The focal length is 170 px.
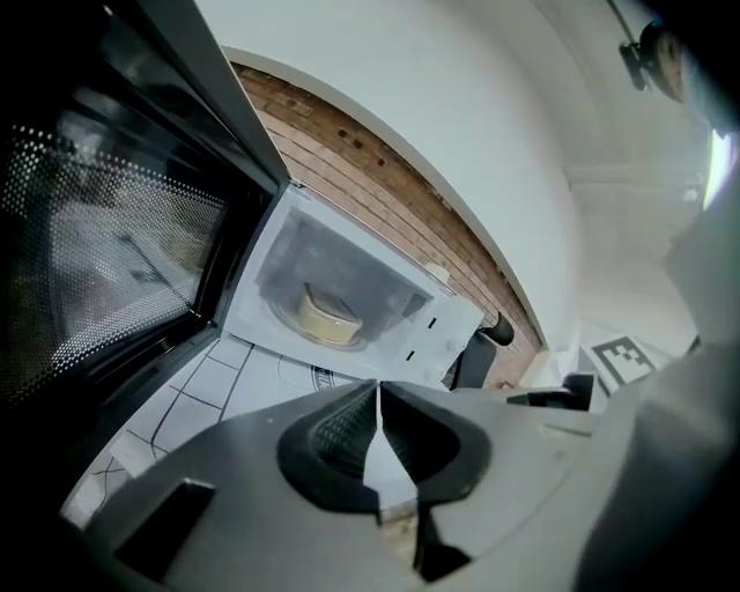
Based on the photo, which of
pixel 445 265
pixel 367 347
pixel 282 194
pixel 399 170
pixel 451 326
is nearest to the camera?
pixel 282 194

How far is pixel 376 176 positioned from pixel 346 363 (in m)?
0.691

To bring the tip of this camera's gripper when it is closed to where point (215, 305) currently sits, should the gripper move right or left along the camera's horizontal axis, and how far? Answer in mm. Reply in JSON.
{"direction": "left", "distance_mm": 187}

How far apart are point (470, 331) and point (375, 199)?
599 mm

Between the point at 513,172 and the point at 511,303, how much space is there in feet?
3.213

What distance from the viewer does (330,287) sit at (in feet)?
1.683

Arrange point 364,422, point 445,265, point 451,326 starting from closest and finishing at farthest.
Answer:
1. point 364,422
2. point 451,326
3. point 445,265

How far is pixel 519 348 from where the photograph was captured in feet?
5.107

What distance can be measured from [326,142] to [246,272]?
641 mm

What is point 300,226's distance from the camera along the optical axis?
1.338 feet

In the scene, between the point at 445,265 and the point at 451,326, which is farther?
the point at 445,265

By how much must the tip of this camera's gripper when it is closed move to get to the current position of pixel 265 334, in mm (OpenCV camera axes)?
(-169, 6, 127)

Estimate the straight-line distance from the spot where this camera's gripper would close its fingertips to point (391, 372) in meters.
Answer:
0.253

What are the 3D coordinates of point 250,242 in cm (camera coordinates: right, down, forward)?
(-13.8, -6.1, 17.1)

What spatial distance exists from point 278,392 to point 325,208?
0.842ft

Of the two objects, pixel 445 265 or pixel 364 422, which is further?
pixel 445 265

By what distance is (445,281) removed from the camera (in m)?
0.709

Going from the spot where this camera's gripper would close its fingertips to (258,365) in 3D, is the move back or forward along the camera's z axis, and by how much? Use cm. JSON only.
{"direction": "forward", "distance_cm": 11.3}

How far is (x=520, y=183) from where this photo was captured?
0.697 metres

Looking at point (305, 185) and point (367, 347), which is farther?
point (367, 347)

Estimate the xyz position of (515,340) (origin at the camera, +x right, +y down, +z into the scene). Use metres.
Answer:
(1.431, 0.452, 1.436)

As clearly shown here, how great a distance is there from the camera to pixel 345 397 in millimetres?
80

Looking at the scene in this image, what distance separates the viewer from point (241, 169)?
97 mm

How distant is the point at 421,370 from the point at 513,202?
1.011 metres

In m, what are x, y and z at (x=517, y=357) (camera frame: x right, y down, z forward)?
(1.676, 0.722, 1.612)

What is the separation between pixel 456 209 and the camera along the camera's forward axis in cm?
72.3

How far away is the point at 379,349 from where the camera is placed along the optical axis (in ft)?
1.247
